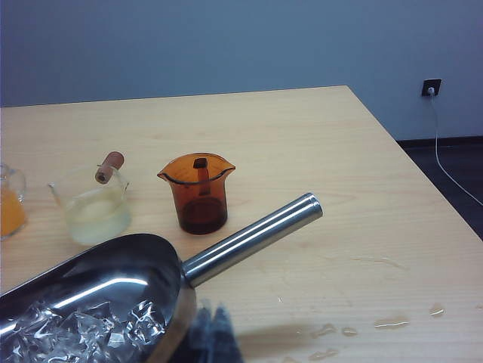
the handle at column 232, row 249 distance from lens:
22.6 cm
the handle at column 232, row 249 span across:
1.7 cm
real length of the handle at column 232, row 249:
9.9 cm
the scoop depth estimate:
25.4 cm
